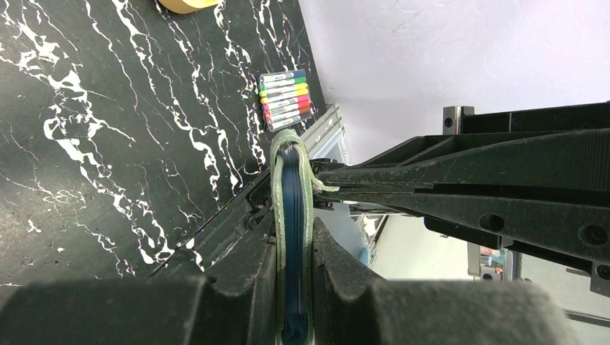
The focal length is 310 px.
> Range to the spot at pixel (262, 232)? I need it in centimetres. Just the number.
10.7
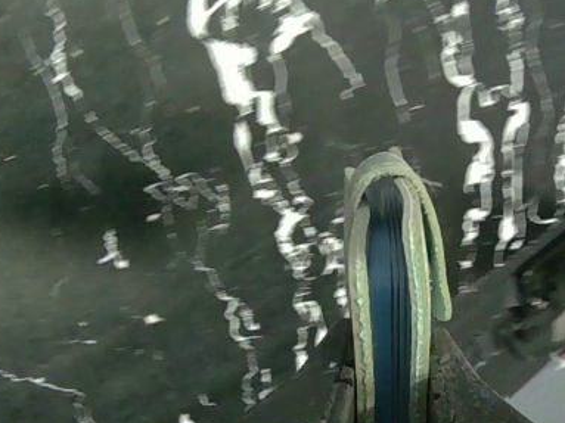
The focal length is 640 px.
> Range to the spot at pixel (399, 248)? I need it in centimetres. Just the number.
10.5
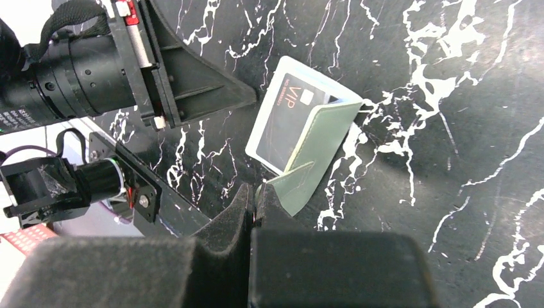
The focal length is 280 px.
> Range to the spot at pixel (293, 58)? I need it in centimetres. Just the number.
24.4
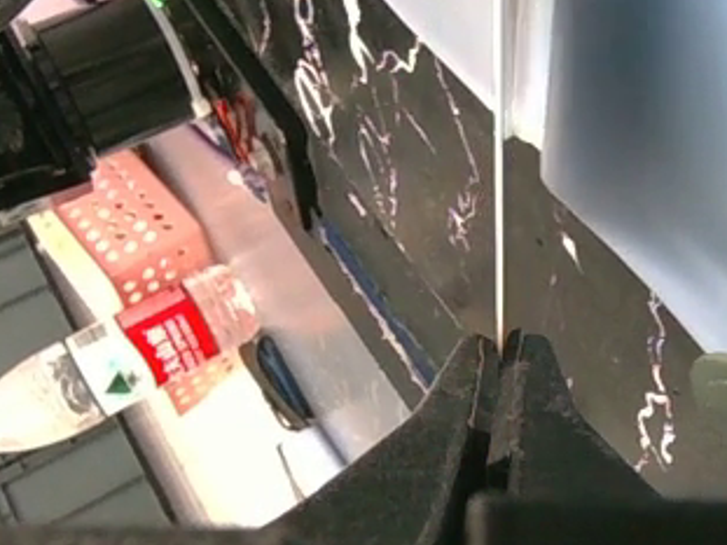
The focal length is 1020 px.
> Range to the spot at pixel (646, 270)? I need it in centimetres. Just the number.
16.9
